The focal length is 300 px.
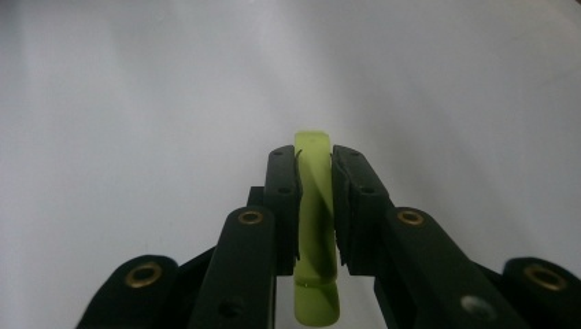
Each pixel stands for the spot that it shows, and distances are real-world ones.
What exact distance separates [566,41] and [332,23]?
128 millimetres

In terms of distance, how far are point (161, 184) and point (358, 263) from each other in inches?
3.91

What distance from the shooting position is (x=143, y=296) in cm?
5.3

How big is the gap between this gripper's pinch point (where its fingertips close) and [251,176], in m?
0.038

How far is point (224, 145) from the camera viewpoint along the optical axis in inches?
5.71

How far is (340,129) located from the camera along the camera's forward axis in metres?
0.147

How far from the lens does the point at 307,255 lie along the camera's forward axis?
92 mm

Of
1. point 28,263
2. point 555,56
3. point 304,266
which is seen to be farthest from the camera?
point 555,56

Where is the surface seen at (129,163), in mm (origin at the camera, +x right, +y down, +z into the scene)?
(-77, 0, 143)

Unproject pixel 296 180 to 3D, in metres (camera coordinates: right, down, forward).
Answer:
(0.002, 0.005, 0.088)

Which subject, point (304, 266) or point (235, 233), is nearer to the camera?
point (235, 233)

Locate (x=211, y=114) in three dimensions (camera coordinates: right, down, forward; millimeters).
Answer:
(-40, -25, 152)

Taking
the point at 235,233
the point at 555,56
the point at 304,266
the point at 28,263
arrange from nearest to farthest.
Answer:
the point at 235,233, the point at 304,266, the point at 28,263, the point at 555,56

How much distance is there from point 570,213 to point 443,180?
0.177 ft

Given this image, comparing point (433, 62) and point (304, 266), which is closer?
point (304, 266)

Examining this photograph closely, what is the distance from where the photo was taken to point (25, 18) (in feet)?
0.589

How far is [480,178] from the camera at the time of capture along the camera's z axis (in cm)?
13.5

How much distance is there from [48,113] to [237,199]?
0.369ft

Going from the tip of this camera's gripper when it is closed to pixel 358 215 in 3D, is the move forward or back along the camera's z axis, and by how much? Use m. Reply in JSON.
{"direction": "back", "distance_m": 0.036}

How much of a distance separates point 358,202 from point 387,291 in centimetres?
2.2

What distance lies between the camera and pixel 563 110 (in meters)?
0.147

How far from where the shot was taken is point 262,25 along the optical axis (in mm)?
173

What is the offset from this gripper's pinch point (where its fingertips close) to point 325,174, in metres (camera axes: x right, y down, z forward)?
(0.003, -0.003, -0.012)

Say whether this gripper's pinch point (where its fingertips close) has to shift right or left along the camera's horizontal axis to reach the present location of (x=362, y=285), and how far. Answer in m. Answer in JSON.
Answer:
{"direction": "right", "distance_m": 0.020}

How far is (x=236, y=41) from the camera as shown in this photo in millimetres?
169

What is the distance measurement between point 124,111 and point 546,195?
0.205 m

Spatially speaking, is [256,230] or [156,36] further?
[156,36]
